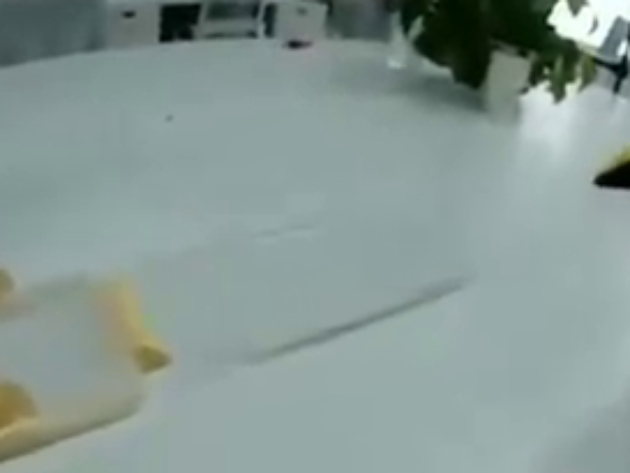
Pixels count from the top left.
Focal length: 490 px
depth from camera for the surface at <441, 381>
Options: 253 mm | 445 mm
253 mm
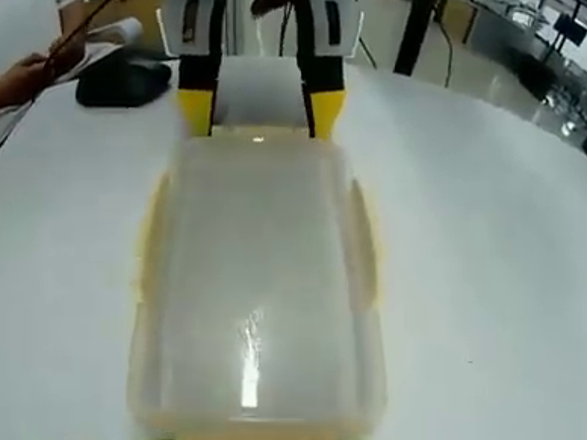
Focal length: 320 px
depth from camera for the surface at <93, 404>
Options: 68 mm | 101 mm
101 mm
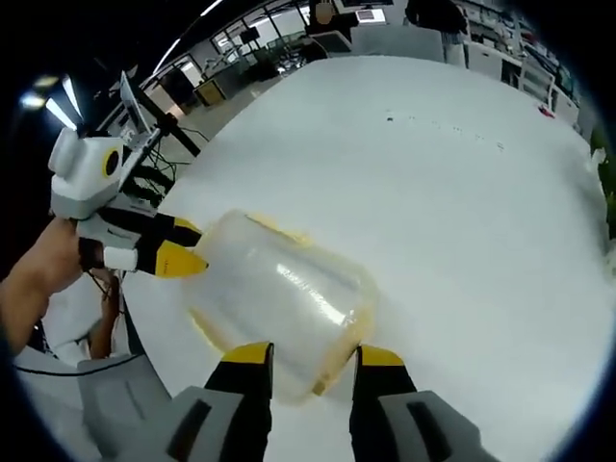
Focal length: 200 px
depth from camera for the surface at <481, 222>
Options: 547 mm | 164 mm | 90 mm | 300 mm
164 mm
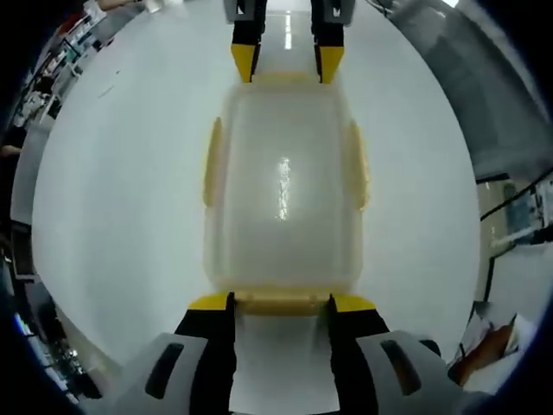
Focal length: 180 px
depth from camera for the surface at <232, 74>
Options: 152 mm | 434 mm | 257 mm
152 mm
